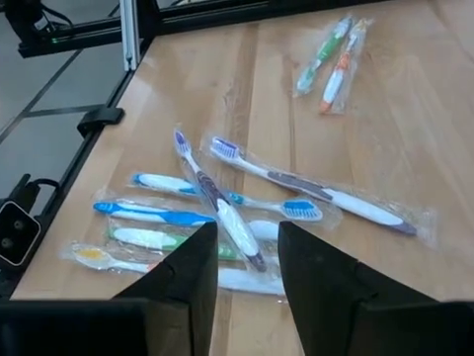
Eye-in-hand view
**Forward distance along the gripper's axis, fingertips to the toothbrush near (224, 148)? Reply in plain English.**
Looking down the gripper's axis, the fingertips are behind the toothbrush near (224, 148) by 19.8 cm.

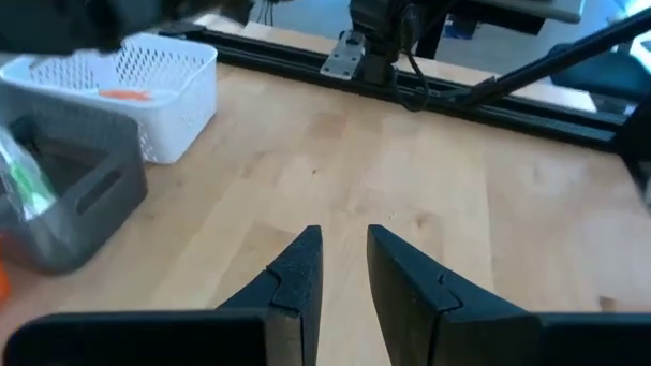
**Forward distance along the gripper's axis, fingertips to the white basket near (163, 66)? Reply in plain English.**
Looking down the gripper's axis, the fingertips are behind the white basket near (163, 66) by 39.0 cm.

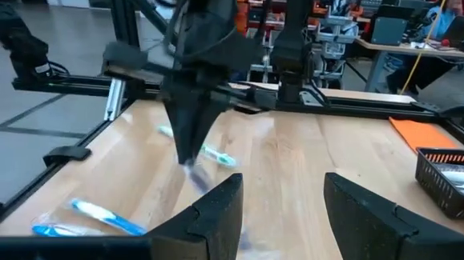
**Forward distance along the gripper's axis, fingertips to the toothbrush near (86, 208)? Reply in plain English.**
Looking down the gripper's axis, the fingertips are behind the toothbrush near (86, 208) by 16.5 cm.

